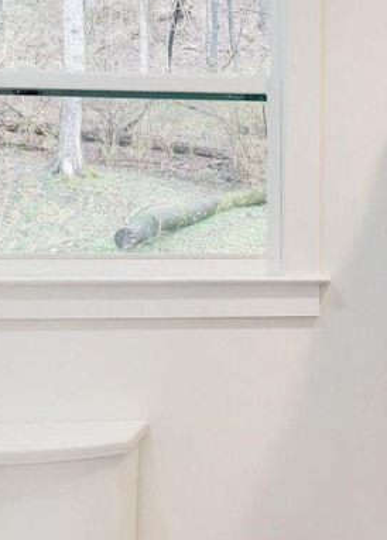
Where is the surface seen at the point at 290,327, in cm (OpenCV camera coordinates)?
(24, 14, 162)

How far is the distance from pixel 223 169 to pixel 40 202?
461 mm

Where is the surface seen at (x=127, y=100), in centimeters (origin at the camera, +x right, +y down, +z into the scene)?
(-16, -42, 168)

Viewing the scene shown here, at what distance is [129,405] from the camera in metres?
1.64

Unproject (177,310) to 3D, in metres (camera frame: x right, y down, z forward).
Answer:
(-0.03, 0.10, 1.62)

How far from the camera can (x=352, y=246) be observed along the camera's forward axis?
5.28 feet

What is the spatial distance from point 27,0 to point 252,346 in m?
1.02

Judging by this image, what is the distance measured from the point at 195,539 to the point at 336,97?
113cm

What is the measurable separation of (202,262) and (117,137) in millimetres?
378

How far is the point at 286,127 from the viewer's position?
1.60 meters

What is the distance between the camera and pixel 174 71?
1681 mm

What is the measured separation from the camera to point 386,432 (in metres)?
1.62

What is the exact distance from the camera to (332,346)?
5.31ft

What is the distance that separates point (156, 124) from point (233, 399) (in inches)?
28.0

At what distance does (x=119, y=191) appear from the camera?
5.58ft

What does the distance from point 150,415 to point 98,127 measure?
72 centimetres

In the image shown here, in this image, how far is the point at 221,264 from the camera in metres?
1.68

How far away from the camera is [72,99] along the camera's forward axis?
169 cm
